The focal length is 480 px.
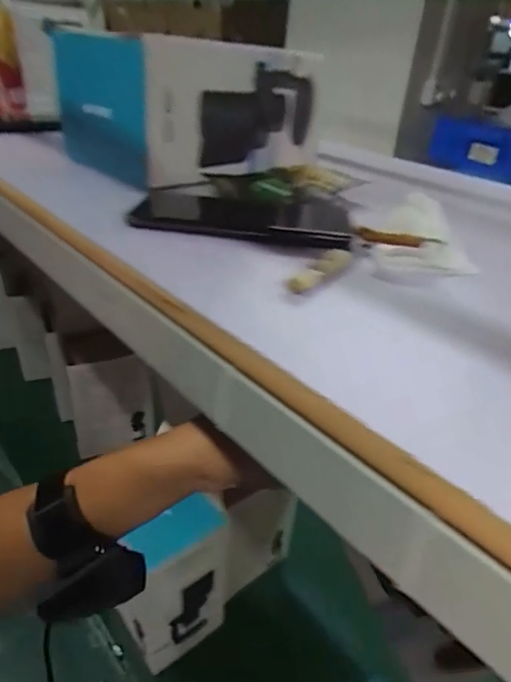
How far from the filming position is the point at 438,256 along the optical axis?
0.997 ft

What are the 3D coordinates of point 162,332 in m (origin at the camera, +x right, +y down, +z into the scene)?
(-0.052, -0.004, 0.268)

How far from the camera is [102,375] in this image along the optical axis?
34.16 inches

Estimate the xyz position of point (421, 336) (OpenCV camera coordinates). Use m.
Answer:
(0.084, -0.002, 0.244)

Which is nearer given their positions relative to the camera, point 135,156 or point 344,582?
point 135,156

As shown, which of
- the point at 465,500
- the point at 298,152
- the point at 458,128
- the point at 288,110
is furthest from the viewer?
the point at 458,128

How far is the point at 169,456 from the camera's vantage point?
32.2cm

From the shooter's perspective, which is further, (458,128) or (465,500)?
(458,128)

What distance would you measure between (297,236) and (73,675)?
0.64 metres

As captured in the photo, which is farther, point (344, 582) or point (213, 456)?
point (344, 582)

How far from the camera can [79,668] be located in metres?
0.63

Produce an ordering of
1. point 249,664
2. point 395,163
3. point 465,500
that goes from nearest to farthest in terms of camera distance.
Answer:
point 465,500 < point 395,163 < point 249,664

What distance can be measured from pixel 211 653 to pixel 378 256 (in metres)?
0.70

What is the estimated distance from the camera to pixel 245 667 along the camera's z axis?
719mm

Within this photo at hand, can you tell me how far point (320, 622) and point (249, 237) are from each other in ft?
2.11

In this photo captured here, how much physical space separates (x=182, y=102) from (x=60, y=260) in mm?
168

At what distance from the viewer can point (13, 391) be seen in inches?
43.07

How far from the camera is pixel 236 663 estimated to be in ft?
2.37

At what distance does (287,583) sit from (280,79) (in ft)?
2.29

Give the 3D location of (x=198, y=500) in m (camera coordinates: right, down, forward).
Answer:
(-0.069, 0.192, 0.581)

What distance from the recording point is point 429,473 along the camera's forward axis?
0.16 metres

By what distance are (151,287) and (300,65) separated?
0.33 m

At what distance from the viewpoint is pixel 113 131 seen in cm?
41.7
